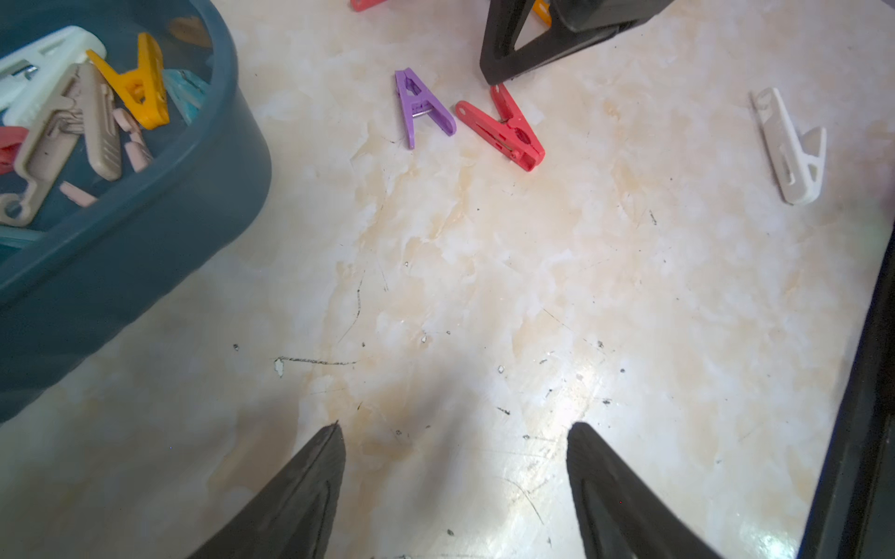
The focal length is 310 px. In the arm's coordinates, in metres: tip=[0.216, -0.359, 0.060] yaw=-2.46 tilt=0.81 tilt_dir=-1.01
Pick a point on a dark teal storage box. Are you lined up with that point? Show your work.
Dark teal storage box: pixel (116, 251)
Going straight down, the gripper lands at: (436, 426)
Gap right in the picture ≈ -0.105 m
Gap up in the picture ≈ 0.054 m
Picture right, in the arm's axes = (cos(yaw), sin(yaw)) = (cos(-2.46), sin(-2.46)) = (-0.777, -0.630)
Picture up, in the arm's axes = (-sin(yaw), cos(yaw)) = (0.630, -0.777)
Move = gap right × picture right + gap up × picture up = -0.105 × (-0.777, -0.630) + 0.054 × (0.630, -0.777) = (0.116, 0.024) m
Goal = tip + move = (0.216, -0.359) + (0.116, 0.024) = (0.332, -0.335) m
Distance to move = √(0.116² + 0.024²) = 0.118 m
Lined up (within 0.02 m)? 0.118 ≥ 0.02, so no
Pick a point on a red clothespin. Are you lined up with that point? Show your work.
Red clothespin: pixel (508, 134)
Going straight down, the gripper lands at: (436, 426)
Gap right in the picture ≈ 0.040 m
Gap up in the picture ≈ 0.145 m
Picture right, in the arm's axes = (cos(yaw), sin(yaw)) = (cos(-2.46), sin(-2.46)) = (-0.777, -0.630)
Picture up, in the arm's axes = (-sin(yaw), cos(yaw)) = (0.630, -0.777)
Move = gap right × picture right + gap up × picture up = 0.040 × (-0.777, -0.630) + 0.145 × (0.630, -0.777) = (0.060, -0.138) m
Goal = tip + move = (0.216, -0.359) + (0.060, -0.138) = (0.276, -0.497) m
Distance to move = √(0.060² + (-0.138)²) = 0.150 m
Lined up (within 0.02 m)? 0.150 ≥ 0.02, so no
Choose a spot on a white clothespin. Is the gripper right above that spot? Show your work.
White clothespin: pixel (797, 154)
Going straight down, the gripper lands at: (436, 426)
Gap right in the picture ≈ 0.229 m
Gap up in the picture ≈ 0.146 m
Picture right, in the arm's axes = (cos(yaw), sin(yaw)) = (cos(-2.46), sin(-2.46)) = (-0.777, -0.630)
Picture up, in the arm's axes = (-sin(yaw), cos(yaw)) = (0.630, -0.777)
Move = gap right × picture right + gap up × picture up = 0.229 × (-0.777, -0.630) + 0.146 × (0.630, -0.777) = (-0.086, -0.258) m
Goal = tip + move = (0.216, -0.359) + (-0.086, -0.258) = (0.130, -0.617) m
Distance to move = √((-0.086)² + (-0.258)²) = 0.272 m
Lined up (within 0.02 m)? 0.272 ≥ 0.02, so no
